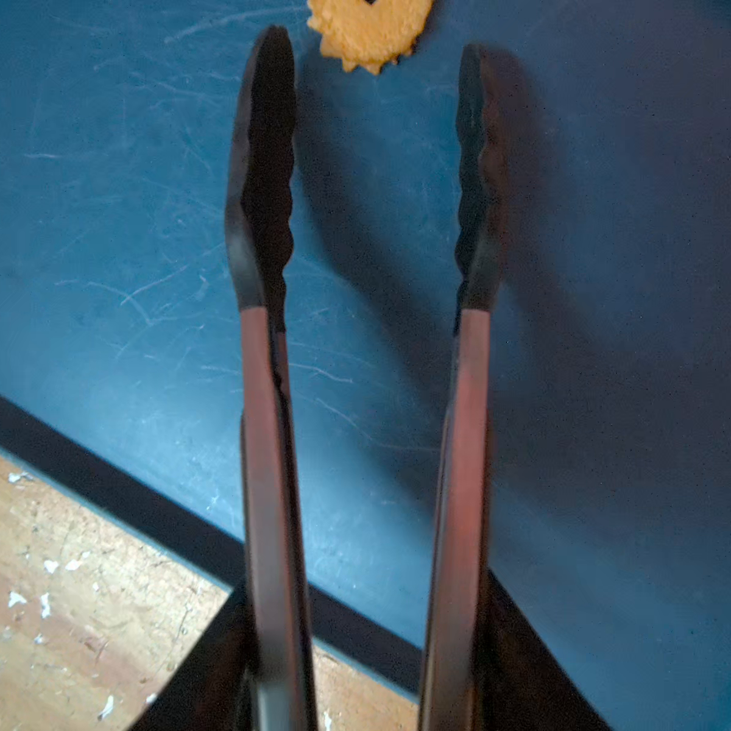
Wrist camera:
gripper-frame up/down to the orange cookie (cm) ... 11.8 up
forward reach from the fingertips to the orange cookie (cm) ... 11.2
